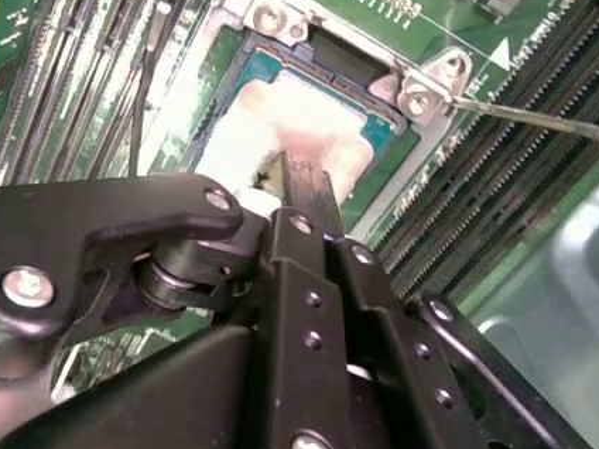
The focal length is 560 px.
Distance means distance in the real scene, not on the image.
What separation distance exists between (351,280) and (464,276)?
9.0cm

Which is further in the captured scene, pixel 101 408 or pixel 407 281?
pixel 407 281

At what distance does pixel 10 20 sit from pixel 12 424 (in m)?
0.099

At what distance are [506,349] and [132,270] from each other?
5.19 inches

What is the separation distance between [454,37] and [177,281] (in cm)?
10.1

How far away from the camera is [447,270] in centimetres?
19.5

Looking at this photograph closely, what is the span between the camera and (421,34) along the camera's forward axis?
154mm

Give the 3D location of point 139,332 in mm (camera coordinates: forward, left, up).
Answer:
(208, 61, -41)

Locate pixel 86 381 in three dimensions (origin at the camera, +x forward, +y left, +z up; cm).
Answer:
(21.4, 8.4, -6.2)

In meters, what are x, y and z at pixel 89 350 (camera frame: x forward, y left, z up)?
(0.209, 0.081, -0.049)

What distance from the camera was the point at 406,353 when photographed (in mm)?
95

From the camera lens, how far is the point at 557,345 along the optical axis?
17.3 cm

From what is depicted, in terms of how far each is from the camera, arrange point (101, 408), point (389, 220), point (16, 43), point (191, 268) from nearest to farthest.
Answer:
point (101, 408), point (191, 268), point (16, 43), point (389, 220)

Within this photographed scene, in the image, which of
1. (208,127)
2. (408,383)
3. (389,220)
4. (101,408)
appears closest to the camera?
(101,408)

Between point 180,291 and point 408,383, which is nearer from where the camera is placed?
point 408,383

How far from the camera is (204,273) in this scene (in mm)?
112

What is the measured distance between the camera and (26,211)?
8.2cm

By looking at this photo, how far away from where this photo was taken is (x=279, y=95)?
0.499 feet

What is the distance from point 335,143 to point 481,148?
4.5 centimetres

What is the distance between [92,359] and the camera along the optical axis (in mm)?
211

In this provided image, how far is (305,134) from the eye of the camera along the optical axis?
6.25 inches

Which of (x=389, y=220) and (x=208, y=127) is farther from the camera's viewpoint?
(x=389, y=220)

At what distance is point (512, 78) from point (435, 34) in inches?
1.03
